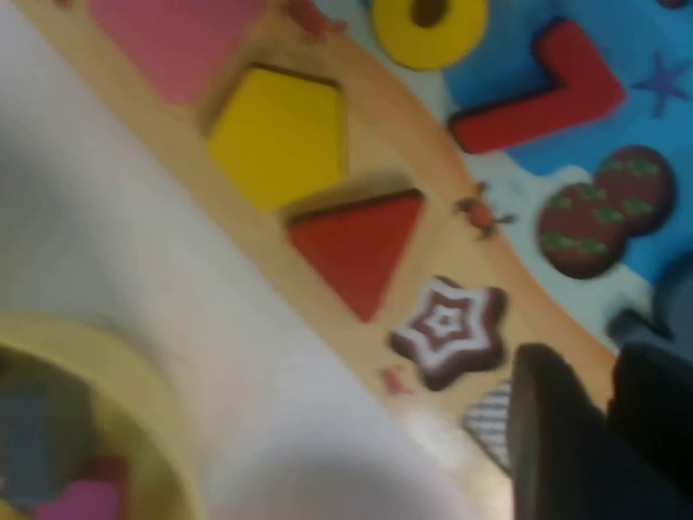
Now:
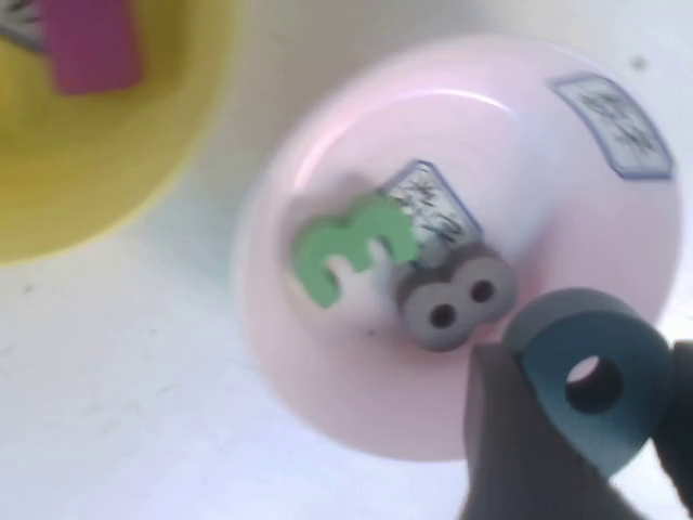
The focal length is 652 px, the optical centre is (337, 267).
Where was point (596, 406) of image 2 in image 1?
moved
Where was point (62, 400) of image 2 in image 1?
out of view
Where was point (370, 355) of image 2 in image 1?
out of view
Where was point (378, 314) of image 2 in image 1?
out of view
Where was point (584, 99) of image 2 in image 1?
out of view
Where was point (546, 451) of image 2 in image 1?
on the gripper
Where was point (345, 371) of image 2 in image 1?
out of view
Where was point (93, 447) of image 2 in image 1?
out of view
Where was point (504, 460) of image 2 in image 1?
on the gripper
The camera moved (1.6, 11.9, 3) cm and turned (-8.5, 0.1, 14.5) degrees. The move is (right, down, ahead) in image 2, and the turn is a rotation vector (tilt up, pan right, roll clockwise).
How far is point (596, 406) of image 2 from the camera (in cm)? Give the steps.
Same point in image 1: it moved, so can't triangulate
Estimated depth ≈ 11.6 cm
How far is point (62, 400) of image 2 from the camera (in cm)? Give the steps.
Same point in image 1: out of view, so can't triangulate
Estimated depth ≈ 22.7 cm
